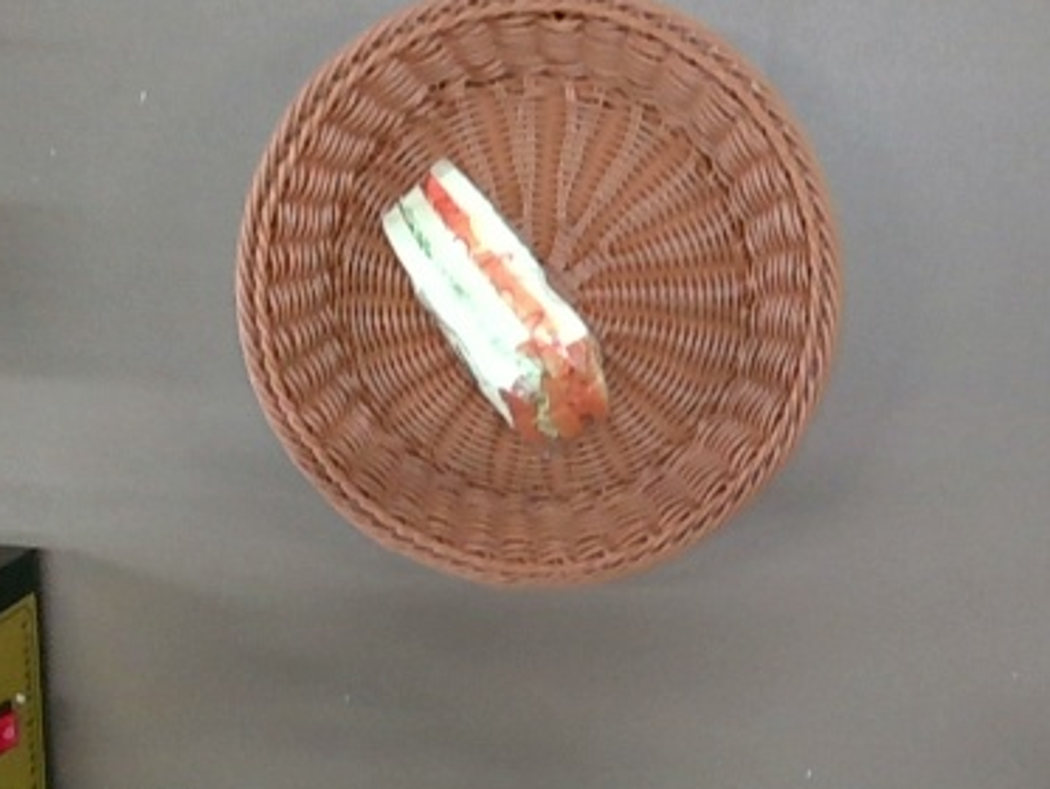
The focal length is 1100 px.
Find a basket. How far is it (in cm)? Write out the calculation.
Position in the image: (651, 167)
Edge pixels: (237, 281), (840, 281)
Span in pixels = 840 − 237 = 603 px
Real span ≈ 29.3 cm
Depth = focal length × real span ÷ span in pixels = 1100 × 29.3 ÷ 603 = 53.4 cm
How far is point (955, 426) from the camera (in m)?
0.604
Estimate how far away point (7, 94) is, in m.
0.562
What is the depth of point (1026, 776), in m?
0.649
